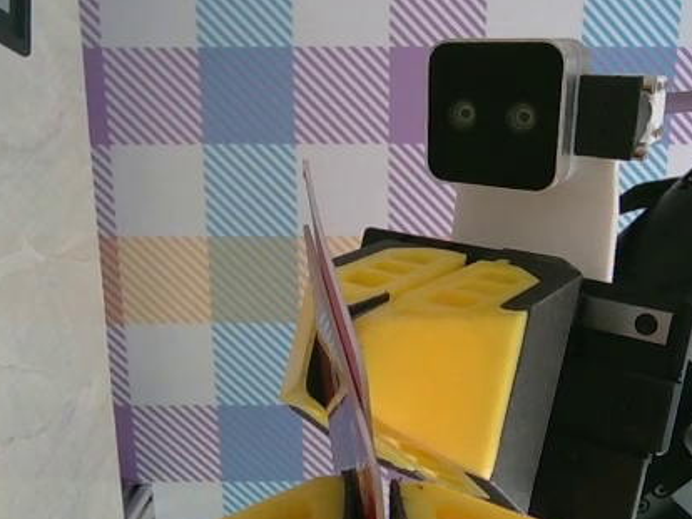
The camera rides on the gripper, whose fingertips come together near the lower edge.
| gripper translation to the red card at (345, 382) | 0.2 inches left, 0.8 inches up, 0.2 inches forward |
